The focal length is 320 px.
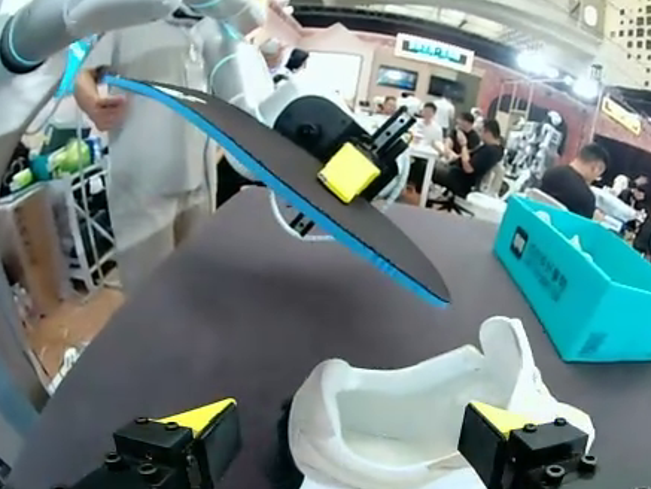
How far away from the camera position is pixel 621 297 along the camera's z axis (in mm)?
274

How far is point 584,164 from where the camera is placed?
134.5cm

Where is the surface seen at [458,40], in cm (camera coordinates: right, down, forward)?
(258.4, -440.1, 515.1)

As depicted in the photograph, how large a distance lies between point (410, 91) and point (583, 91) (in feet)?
11.915

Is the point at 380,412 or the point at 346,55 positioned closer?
the point at 380,412

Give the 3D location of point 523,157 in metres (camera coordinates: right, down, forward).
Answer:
(2.995, -1.475, 4.046)

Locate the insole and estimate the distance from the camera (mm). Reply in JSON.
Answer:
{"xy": [286, 187], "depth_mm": 121}

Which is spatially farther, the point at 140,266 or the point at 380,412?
the point at 140,266

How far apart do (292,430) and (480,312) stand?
1.211 ft

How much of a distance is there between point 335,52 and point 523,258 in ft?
22.555

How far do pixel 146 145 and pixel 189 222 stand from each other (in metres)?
0.289

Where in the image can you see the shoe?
[420, 425]

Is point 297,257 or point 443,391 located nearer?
point 443,391

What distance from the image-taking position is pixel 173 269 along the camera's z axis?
47.5cm

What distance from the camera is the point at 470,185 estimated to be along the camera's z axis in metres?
2.808

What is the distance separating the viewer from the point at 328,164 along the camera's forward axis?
0.552 ft

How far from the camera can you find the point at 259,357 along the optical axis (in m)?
0.326

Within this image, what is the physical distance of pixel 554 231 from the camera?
416 mm

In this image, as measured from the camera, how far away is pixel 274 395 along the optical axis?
0.916ft
